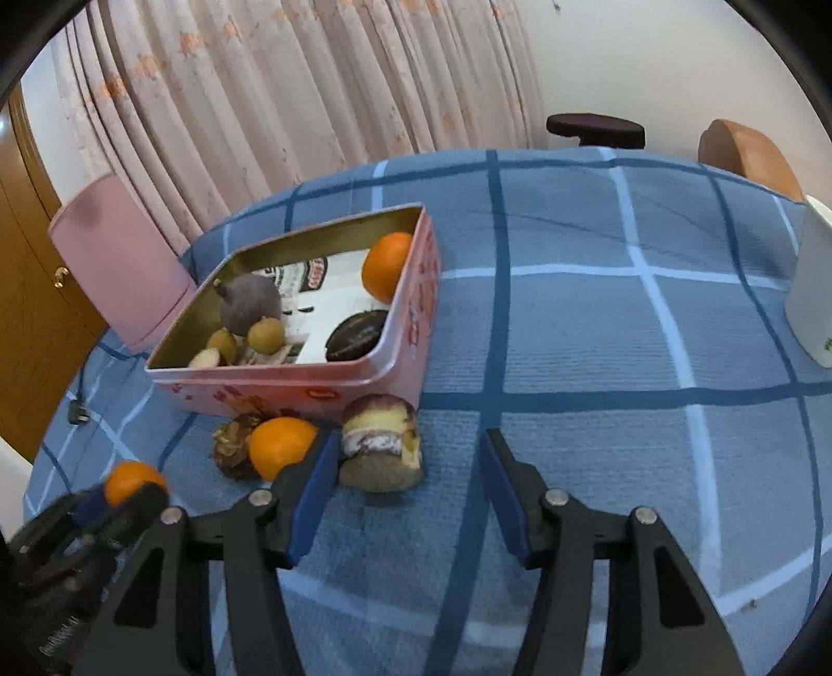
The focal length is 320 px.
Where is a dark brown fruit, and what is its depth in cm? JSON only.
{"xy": [353, 339], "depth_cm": 15.7}
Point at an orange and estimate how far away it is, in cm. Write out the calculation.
Location: (382, 268)
Endpoints: (372, 296), (394, 232)
Apparent size = sqrt((394 - 372)^2 + (296 - 232)^2) = 68 px
Actual size: about 4.4 cm
Distance = focal length * actual size / apparent size = 320 * 4.4 / 68 = 20.7 cm
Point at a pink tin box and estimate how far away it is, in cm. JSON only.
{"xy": [319, 390], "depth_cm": 13.5}
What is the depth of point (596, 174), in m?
0.19
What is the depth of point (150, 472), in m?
0.10
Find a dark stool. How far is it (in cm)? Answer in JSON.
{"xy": [596, 130], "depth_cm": 115.8}
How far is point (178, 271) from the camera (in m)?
0.34
